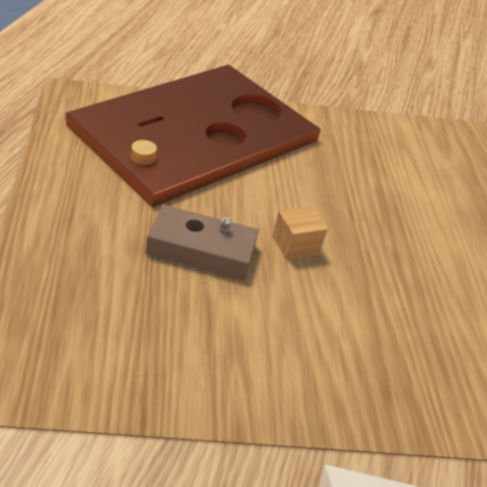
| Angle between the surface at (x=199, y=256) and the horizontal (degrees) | 90° |
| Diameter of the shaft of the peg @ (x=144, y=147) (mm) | 16 millimeters |
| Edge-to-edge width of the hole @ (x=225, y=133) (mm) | 29 millimeters |
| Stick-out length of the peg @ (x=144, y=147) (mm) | 8 millimeters |
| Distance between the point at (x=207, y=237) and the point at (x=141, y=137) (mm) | 109 millimeters |
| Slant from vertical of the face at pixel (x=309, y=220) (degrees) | 90° |
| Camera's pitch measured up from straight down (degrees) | 48° |
